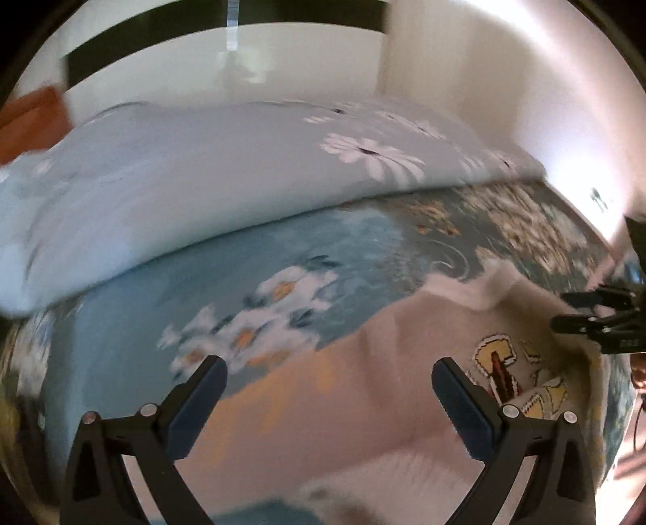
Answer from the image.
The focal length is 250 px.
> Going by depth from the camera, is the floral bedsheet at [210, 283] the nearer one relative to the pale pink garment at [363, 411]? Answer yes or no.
no
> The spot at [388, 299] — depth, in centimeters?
It's about 29.2 cm away.
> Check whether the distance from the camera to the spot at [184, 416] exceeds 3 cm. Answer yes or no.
yes
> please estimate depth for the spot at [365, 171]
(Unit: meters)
The spot at [365, 171] sits about 0.389 m away.
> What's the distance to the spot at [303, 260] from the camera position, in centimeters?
Depth: 32.7 cm.
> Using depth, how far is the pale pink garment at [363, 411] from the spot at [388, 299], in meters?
Approximately 0.140 m.
